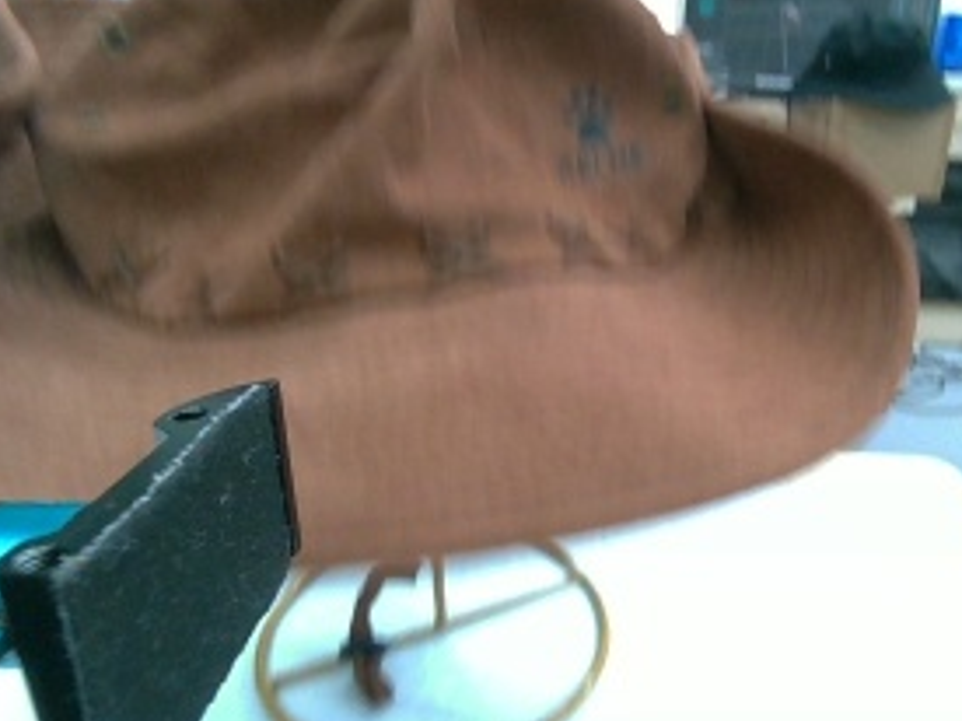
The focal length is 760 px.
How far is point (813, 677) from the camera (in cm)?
33.2
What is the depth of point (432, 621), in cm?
36.1
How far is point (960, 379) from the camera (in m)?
2.328
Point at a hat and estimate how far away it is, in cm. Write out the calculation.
Position in the image: (872, 68)
Edges: (871, 101), (882, 18)
Apparent size = sqrt((882 - 871)**2 + (101 - 18)**2) = 84 px
Real size ~ 14.8 cm
Depth = focal length * real size / apparent size = 760 * 14.8 / 84 = 133.9 cm
